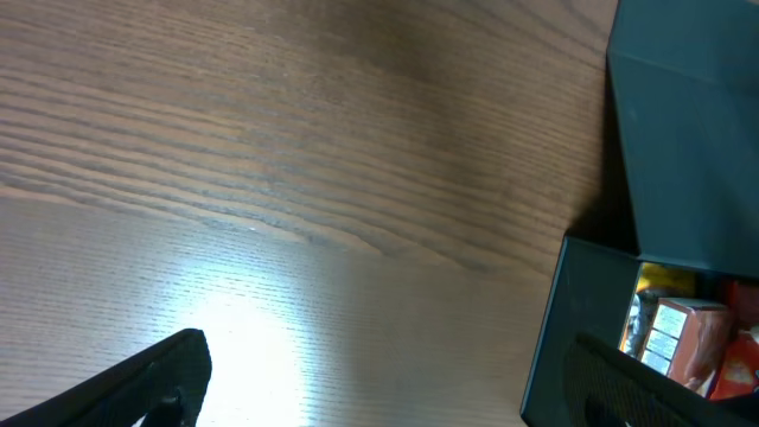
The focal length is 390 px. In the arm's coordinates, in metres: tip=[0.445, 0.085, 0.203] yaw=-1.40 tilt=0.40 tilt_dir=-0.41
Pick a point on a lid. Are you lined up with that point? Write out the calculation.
Lid: pixel (683, 46)
Where the gripper would land: (319, 223)
Gap right in the picture ≈ 0.326 m
Gap up in the picture ≈ 0.156 m
Picture right, in the arm's axes = (cos(yaw), sin(yaw)) = (cos(-1.40), sin(-1.40)) = (0.170, -0.985)
Picture up, in the arm's axes = (-sin(yaw), cos(yaw)) = (0.985, 0.170)
Move = gap right × picture right + gap up × picture up = 0.326 × (0.170, -0.985) + 0.156 × (0.985, 0.170) = (0.209, -0.295) m
New position = tip + move = (0.445, 0.085) + (0.209, -0.295) = (0.654, -0.210) m
Length of the move = √(0.209² + (-0.295)²) = 0.362 m
Lined up (within 0.02 m)? 0.362 ≥ 0.02, so no
